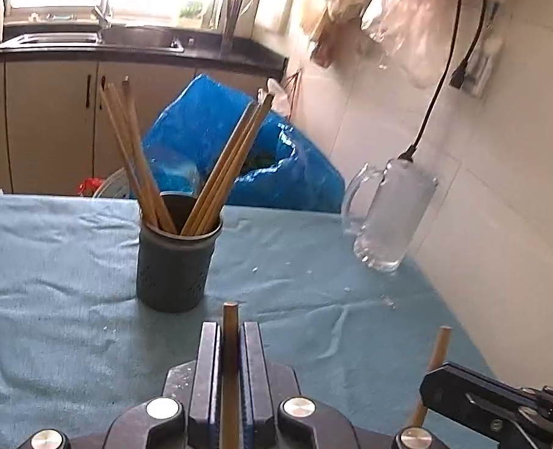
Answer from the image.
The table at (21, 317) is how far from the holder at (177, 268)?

16.9cm

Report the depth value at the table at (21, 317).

29.9cm

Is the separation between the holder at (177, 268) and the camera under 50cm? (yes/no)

yes

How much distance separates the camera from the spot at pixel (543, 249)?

46.9cm

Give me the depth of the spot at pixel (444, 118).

66.8cm

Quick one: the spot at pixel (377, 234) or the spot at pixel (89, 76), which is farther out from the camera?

the spot at pixel (89, 76)

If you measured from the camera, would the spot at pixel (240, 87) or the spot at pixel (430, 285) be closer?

the spot at pixel (430, 285)

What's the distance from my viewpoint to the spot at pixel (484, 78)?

56.0cm

